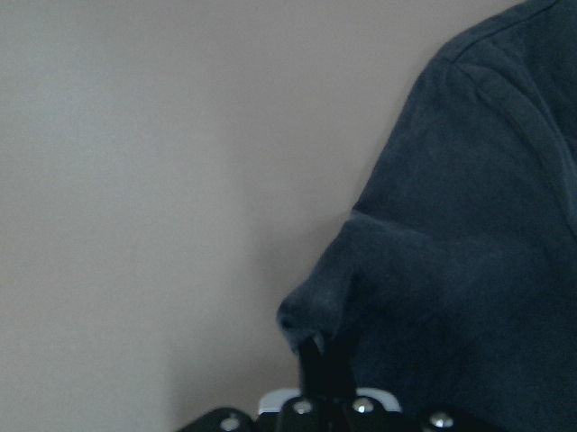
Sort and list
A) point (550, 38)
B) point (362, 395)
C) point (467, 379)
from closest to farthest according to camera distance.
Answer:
point (362, 395) < point (467, 379) < point (550, 38)

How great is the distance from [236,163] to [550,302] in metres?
0.169

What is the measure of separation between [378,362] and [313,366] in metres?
0.056

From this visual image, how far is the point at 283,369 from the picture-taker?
0.174 meters

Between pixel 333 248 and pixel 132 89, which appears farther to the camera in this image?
pixel 132 89

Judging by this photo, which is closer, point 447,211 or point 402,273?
point 402,273

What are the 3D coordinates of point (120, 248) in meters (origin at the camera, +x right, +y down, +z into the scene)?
(-0.076, 0.014, 0.189)

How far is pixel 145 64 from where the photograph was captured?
0.790ft

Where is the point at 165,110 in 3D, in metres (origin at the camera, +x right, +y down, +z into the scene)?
(-0.067, -0.059, 0.228)

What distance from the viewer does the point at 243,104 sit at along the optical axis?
0.776 ft

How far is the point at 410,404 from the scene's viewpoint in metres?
0.178

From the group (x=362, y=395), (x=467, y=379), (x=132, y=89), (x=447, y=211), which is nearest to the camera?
(x=362, y=395)

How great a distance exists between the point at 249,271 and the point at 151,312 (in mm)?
45

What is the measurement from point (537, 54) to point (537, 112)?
5.5cm

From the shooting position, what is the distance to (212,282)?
0.187 meters

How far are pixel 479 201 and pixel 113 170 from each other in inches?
7.25

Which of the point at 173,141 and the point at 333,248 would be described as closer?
the point at 333,248

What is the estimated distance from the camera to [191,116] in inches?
8.98

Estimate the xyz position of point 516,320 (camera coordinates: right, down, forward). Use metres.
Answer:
(0.107, 0.048, 0.197)

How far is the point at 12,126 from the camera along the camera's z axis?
0.212 meters

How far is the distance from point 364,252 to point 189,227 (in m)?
0.082

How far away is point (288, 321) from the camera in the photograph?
16.5 centimetres

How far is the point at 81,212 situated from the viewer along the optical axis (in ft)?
0.640
